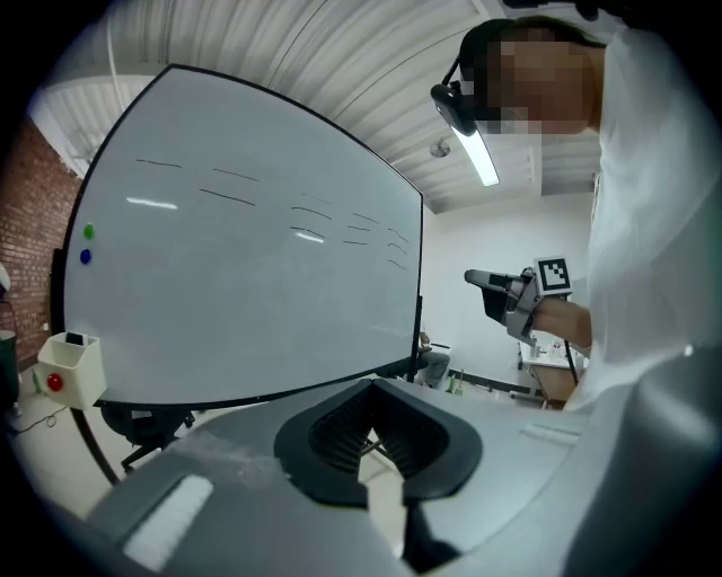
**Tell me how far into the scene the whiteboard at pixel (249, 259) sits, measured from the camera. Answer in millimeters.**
342 millimeters

